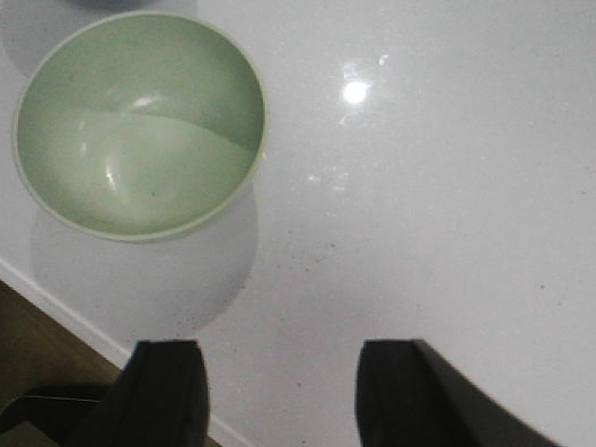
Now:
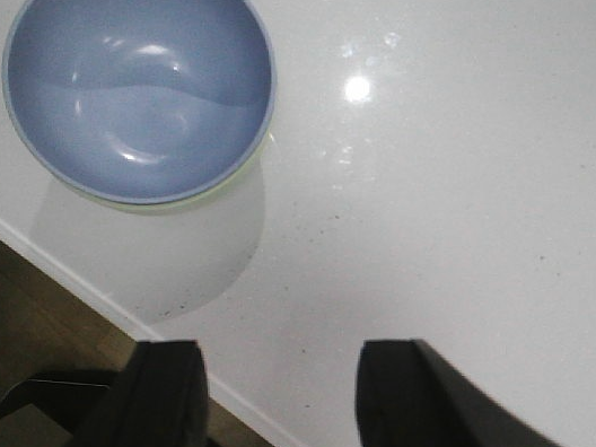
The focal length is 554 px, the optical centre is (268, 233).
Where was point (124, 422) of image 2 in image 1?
on the gripper
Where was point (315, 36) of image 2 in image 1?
[309, 59]
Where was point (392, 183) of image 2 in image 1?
[388, 210]
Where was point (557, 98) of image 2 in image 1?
[555, 122]
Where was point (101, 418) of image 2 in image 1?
on the gripper
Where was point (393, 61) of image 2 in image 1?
[388, 84]
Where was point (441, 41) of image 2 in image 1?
[437, 63]
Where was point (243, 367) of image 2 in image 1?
[237, 402]
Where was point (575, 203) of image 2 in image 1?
[575, 230]
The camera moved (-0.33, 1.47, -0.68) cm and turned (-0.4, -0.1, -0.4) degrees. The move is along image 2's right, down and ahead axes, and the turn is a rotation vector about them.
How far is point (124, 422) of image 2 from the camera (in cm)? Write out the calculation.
Same point in image 1: it moves with the camera, so can't triangulate
Depth ≈ 8.5 cm
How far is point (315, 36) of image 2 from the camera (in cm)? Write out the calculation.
Same point in image 1: (309, 59)
Lens distortion: small
Without the rotation = (309, 59) rotated by (0.4, 0.1, 0.4) degrees = (311, 55)
Shift in y = 55 − 36 = 19 px
Pixels from centre = 55 − 233 = -178 px
Depth = (focal length × move down − pixels from centre × move ahead) / shift = (554 × 1.47 − (-178) × (-0.68)) / 19 = (814.38 − 121.04) / 19 = 693.34 / 19 = 36.5 cm
